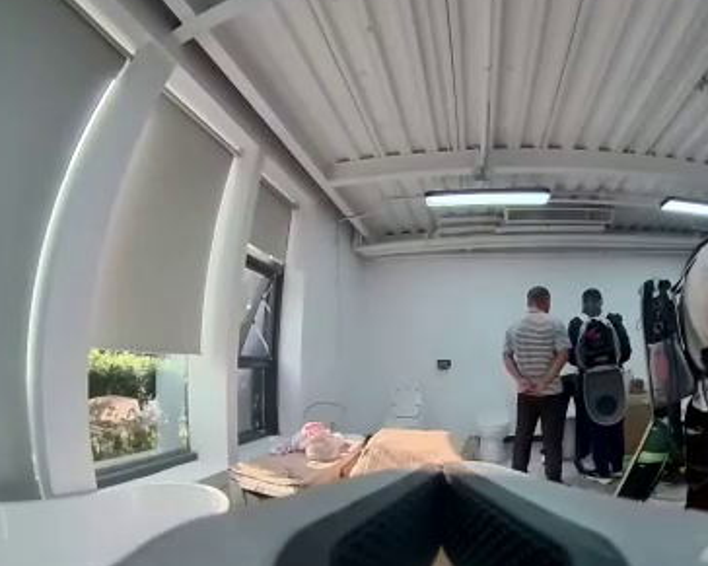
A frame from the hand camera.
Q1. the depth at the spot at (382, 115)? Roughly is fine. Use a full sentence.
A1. Judging by eye, the spot at (382, 115) is 2.2 metres from the camera.

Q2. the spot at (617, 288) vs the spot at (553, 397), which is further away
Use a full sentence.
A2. Comparing how far the spot at (617, 288) and the spot at (553, 397) are from the camera, the farther is the spot at (617, 288).

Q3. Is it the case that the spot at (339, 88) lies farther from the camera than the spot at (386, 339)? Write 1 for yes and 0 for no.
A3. 0

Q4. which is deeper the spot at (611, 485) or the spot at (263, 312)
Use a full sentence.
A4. Between the spot at (263, 312) and the spot at (611, 485), the one that lies farther from the camera is the spot at (263, 312).

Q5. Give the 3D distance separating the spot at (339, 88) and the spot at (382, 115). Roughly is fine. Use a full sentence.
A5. Going straight from the spot at (339, 88) to the spot at (382, 115) covers 0.4 metres.

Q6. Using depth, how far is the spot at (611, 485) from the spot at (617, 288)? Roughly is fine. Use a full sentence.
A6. The distance of the spot at (611, 485) from the spot at (617, 288) is about 2.7 metres.

